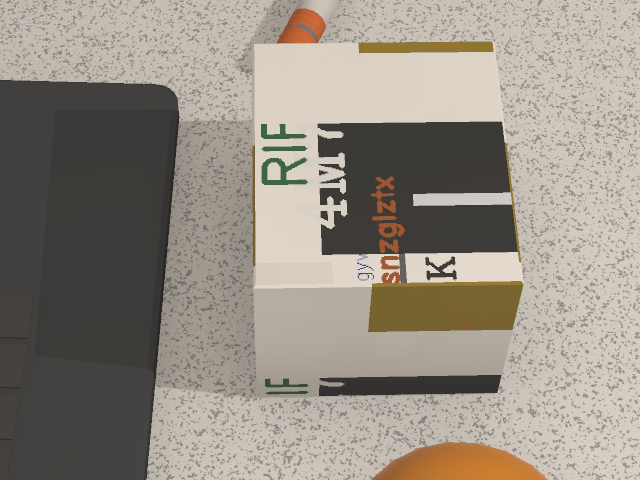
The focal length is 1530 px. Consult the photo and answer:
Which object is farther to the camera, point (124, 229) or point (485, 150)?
point (124, 229)

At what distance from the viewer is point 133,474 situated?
0.491m

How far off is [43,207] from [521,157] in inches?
7.06

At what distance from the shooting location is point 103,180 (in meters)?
0.556

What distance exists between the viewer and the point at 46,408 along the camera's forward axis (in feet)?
1.653

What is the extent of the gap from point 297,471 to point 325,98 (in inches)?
4.86

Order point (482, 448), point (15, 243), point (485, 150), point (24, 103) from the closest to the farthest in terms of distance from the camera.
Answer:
point (482, 448) < point (485, 150) < point (15, 243) < point (24, 103)

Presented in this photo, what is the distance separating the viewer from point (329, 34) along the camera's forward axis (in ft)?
2.010

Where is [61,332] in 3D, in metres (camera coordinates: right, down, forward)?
(-0.088, 0.031, 0.520)

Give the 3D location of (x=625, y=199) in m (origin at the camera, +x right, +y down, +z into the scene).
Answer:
(0.114, -0.015, 0.570)

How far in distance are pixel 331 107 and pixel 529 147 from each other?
0.112 metres

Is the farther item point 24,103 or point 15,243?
point 24,103

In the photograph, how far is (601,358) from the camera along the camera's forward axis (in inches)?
20.94

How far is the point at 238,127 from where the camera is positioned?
58.6 cm

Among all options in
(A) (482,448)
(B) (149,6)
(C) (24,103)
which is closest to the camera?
(A) (482,448)

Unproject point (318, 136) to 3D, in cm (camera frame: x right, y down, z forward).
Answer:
(0.0, -3.3, 49.4)

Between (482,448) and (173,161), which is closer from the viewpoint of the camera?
(482,448)

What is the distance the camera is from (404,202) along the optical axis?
0.480 meters

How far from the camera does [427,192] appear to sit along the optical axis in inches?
19.00

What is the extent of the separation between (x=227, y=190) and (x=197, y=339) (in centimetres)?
6.5

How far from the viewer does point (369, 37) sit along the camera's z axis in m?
0.612

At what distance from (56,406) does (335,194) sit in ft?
0.385

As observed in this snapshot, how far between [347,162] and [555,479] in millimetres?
126
